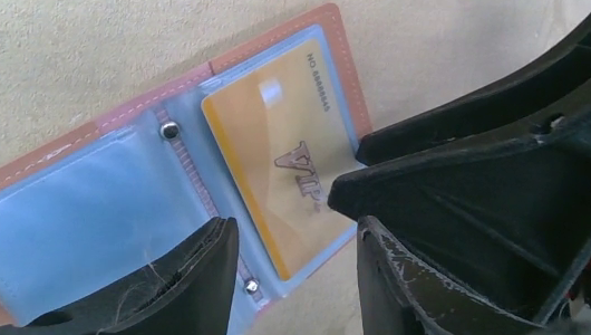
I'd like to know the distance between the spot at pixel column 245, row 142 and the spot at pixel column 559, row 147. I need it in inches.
4.1 inches
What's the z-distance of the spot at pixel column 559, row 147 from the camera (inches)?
5.1 inches
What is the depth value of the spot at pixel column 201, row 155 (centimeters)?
17.2 centimeters
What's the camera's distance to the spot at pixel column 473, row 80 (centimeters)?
25.4 centimeters
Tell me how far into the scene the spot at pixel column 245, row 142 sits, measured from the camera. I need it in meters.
0.180 meters
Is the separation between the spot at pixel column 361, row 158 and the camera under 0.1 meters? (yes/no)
no
